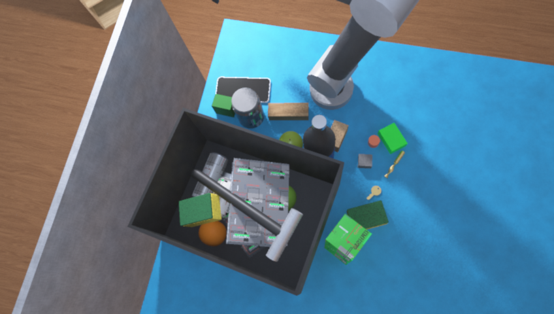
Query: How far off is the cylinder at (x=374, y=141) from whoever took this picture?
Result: Roughly 116 centimetres from the viewpoint.
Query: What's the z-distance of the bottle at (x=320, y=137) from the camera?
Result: Its depth is about 95 centimetres.
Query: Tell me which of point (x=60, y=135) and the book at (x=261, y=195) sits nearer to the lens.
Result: The book at (x=261, y=195) is nearer the lens.
